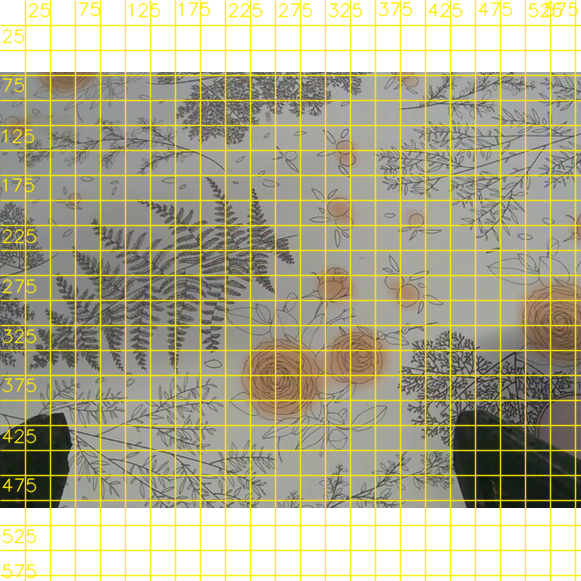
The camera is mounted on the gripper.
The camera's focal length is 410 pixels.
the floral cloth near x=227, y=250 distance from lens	22.8 centimetres
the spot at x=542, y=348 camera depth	22.0 centimetres
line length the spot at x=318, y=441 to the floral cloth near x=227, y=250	11.2 centimetres
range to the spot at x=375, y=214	23.3 centimetres
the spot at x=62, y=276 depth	22.4 centimetres
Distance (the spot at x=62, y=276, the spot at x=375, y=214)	18.1 centimetres
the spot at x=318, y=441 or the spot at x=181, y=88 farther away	The spot at x=181, y=88
